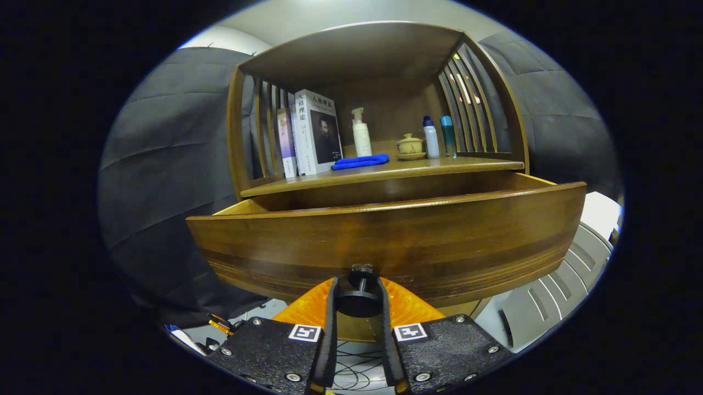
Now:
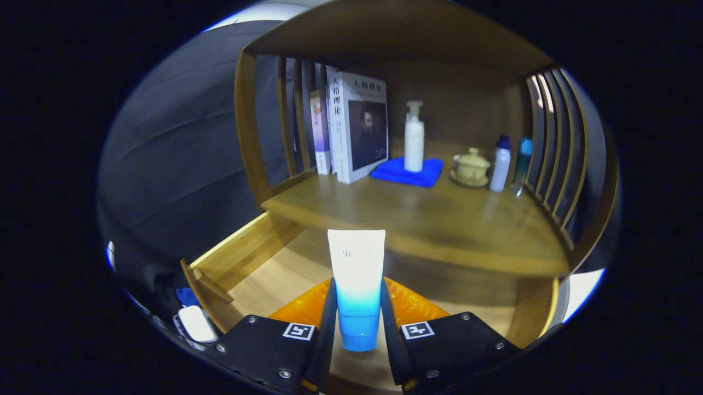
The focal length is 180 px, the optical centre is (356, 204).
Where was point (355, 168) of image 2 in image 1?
[319, 161]
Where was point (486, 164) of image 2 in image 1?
[420, 139]
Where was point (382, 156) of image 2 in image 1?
[338, 157]
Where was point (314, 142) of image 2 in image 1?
[282, 150]
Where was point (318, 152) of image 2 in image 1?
[286, 158]
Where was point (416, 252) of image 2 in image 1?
[389, 172]
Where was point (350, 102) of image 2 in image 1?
[311, 111]
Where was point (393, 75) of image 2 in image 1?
[337, 96]
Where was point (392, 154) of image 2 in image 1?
[345, 155]
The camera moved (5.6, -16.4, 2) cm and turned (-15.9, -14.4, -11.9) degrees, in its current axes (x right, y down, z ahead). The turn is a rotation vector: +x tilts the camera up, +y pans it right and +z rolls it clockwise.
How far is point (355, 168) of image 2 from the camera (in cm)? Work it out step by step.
In image 1: (319, 161)
Lens distortion: too large to triangulate
Depth ≈ 38.5 cm
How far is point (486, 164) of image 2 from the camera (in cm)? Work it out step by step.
In image 1: (420, 139)
Lens distortion: too large to triangulate
Depth ≈ 30.1 cm
